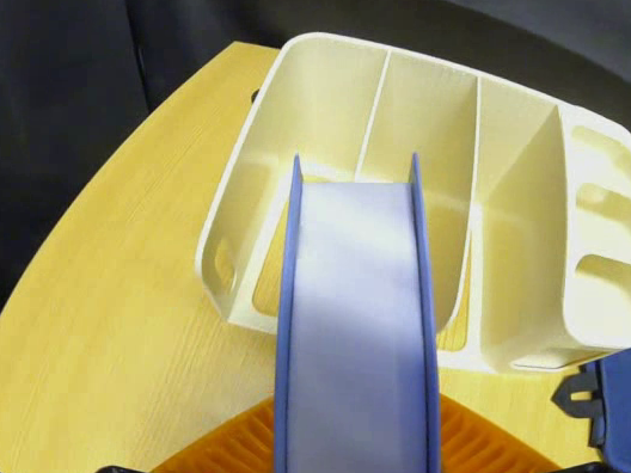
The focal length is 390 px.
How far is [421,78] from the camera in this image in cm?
28.0

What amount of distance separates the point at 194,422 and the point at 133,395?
0.059 m

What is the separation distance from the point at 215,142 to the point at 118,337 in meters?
0.266

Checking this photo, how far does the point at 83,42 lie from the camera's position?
0.508 m

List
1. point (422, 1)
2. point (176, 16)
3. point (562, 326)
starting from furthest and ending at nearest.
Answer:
point (176, 16) → point (422, 1) → point (562, 326)

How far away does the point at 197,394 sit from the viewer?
28.0cm

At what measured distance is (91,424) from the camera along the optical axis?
252 millimetres

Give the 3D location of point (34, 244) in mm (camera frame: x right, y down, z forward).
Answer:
(-645, 18, 698)

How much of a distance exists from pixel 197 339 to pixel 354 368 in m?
0.240

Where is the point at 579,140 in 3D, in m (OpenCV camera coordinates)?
(0.227, -0.097, 0.266)

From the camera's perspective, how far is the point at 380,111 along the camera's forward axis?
0.320 m

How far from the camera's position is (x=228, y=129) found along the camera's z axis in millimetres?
441

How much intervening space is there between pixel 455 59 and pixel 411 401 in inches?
20.72

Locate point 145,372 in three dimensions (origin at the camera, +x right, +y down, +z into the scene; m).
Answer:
(-0.148, 0.129, 0.285)

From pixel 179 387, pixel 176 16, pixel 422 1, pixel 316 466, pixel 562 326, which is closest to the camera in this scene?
pixel 316 466

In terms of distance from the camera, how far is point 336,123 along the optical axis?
34.7cm

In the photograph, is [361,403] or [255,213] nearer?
[361,403]

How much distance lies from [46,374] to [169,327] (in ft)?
0.468

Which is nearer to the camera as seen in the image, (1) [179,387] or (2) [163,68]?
(1) [179,387]

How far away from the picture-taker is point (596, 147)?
26.5 cm

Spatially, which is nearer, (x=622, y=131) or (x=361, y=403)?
(x=361, y=403)

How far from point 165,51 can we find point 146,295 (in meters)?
0.580

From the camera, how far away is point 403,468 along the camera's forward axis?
8.2 cm
